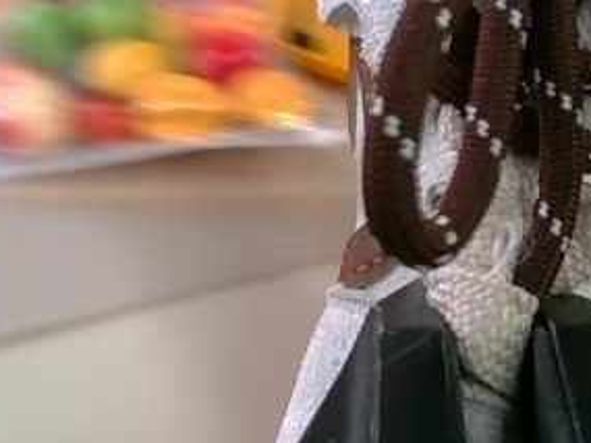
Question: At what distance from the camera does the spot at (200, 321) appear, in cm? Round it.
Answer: 28 cm.

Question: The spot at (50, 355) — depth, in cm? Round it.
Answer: 26 cm.

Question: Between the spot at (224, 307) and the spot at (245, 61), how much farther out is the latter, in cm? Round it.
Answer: 6 cm.

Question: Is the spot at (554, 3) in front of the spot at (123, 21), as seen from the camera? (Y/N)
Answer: Y.

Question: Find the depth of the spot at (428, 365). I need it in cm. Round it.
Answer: 7 cm.

